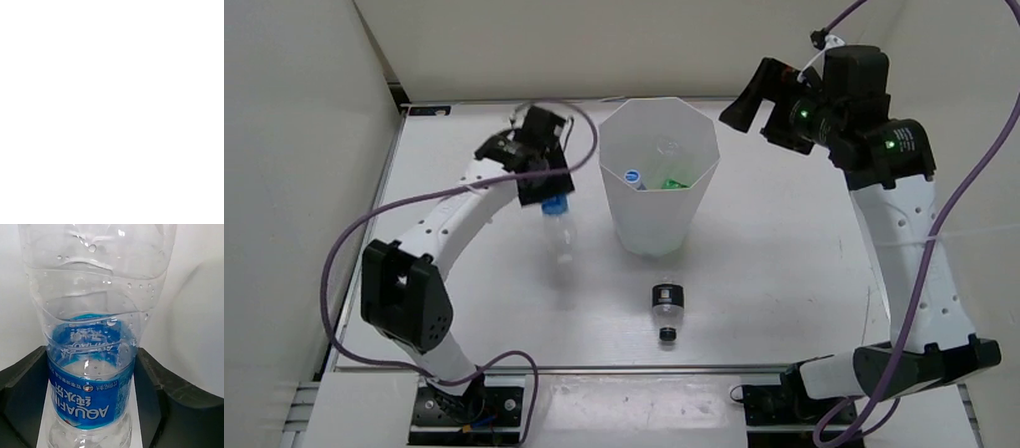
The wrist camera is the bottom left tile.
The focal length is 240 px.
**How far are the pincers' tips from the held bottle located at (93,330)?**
0.026 meters

